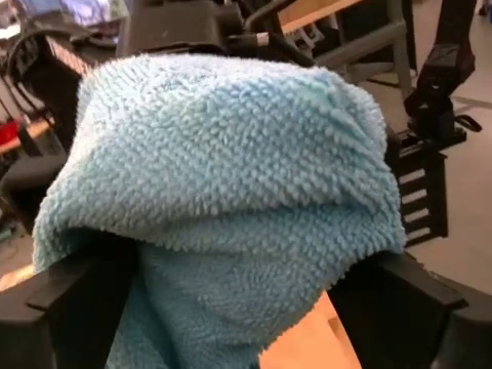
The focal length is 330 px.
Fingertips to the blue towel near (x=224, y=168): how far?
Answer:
around 0.048 metres
